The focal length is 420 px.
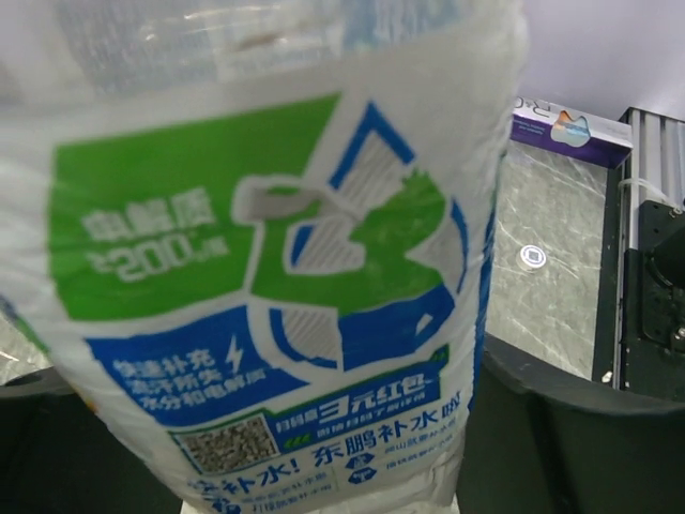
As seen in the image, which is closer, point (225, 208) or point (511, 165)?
point (225, 208)

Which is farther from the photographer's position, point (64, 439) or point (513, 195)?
point (513, 195)

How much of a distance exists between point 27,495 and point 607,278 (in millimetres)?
545

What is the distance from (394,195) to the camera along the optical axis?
0.176 feet

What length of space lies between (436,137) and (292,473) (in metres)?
0.063

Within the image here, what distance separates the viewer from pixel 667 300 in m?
0.454

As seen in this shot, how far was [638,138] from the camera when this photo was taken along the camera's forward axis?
600 mm

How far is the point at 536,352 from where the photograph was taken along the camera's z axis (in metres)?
0.423

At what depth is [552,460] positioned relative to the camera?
62 millimetres

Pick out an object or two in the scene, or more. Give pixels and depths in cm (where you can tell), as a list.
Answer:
- water bottle (268, 268)
- QR code (225, 444): 6.8 cm

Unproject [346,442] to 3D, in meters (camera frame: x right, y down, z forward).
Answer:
(0.001, 0.033, 0.075)

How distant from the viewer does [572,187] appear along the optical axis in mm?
543

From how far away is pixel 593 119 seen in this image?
1.820ft

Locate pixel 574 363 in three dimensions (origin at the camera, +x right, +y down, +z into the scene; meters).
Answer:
(0.236, 0.105, 0.420)

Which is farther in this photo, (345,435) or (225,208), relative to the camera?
(345,435)

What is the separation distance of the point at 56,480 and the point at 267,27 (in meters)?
0.074

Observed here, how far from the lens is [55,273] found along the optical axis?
1.92 inches
